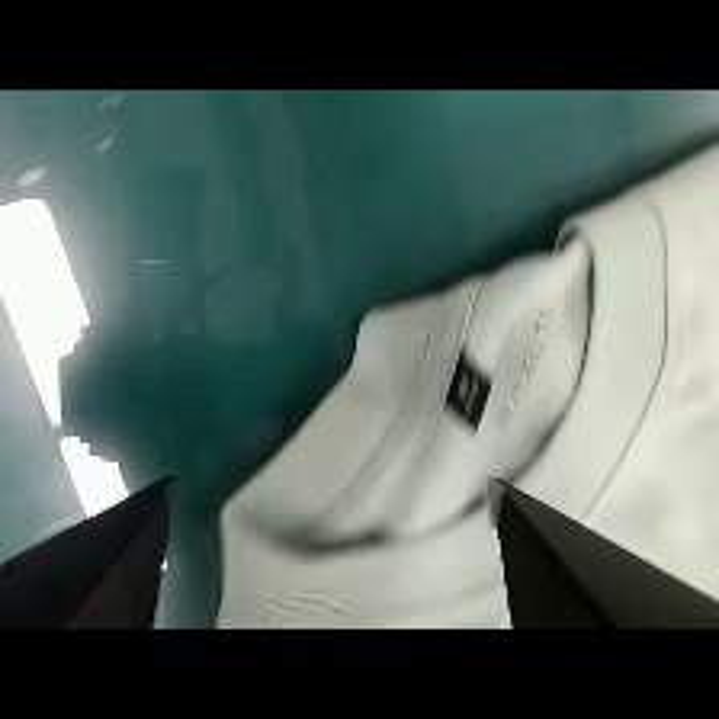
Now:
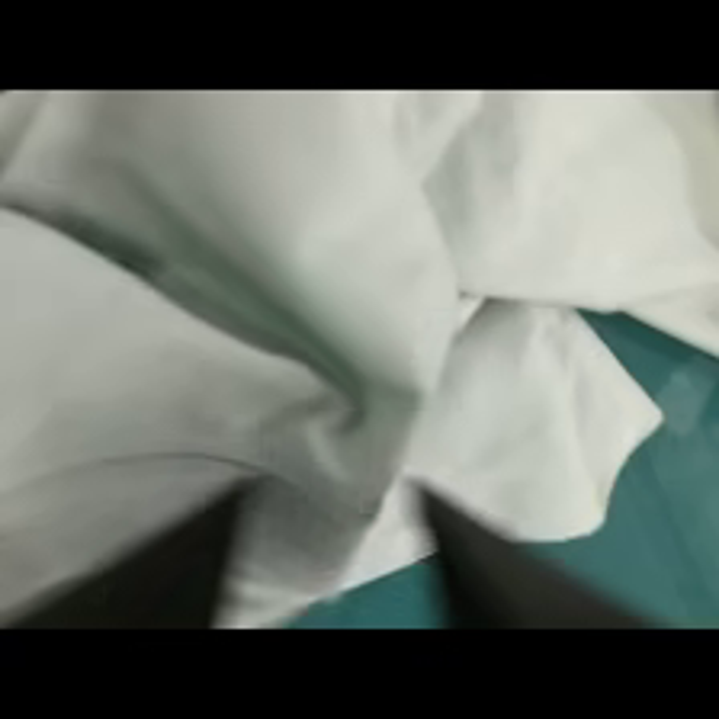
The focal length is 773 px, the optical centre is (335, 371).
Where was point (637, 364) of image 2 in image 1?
out of view
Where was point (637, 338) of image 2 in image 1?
out of view
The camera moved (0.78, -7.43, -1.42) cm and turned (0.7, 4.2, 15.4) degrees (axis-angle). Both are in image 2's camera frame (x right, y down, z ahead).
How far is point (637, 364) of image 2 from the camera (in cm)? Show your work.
In image 1: out of view, so can't triangulate
Estimated depth: about 29.5 cm
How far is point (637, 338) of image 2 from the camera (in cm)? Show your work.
In image 1: out of view, so can't triangulate
Estimated depth: about 29.4 cm
